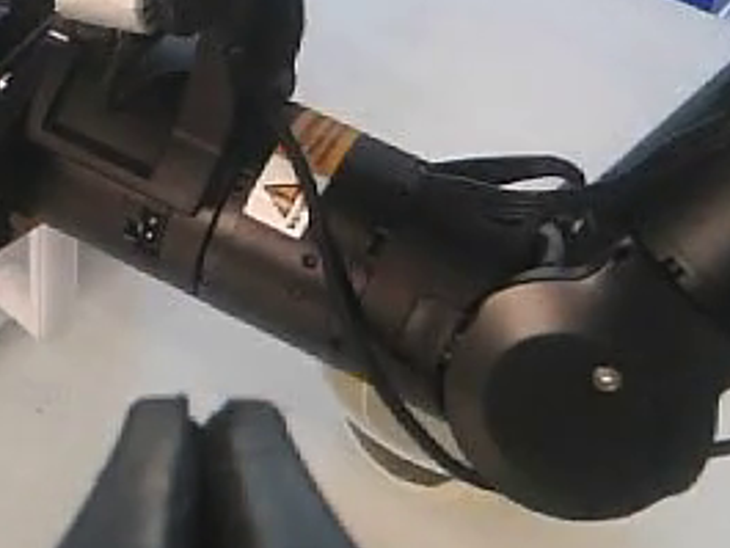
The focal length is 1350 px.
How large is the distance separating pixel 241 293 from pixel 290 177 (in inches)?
1.26

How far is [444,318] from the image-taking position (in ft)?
1.053

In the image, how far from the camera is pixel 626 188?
320mm

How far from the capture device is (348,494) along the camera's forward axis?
54.6 centimetres

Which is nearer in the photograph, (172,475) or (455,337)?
(172,475)

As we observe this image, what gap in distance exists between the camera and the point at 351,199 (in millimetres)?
330

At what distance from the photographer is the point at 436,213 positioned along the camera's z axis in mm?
327

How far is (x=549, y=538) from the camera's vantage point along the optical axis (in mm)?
549

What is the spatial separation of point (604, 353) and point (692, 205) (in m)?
0.038

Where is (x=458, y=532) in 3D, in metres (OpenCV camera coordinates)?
(0.034, 0.098, 0.543)

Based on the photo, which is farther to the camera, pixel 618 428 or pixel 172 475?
pixel 618 428

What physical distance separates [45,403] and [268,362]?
9.7 cm

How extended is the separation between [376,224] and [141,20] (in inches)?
3.02

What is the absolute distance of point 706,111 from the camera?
0.313 meters

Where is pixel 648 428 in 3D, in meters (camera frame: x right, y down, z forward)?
(0.060, 0.033, 0.310)

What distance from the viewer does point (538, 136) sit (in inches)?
28.11

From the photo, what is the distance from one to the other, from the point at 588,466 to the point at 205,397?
0.283m

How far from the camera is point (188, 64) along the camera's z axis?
12.82 inches

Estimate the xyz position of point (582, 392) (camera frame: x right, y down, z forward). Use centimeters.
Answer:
(4.7, 2.5, 31.0)

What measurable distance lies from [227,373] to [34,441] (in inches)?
3.45
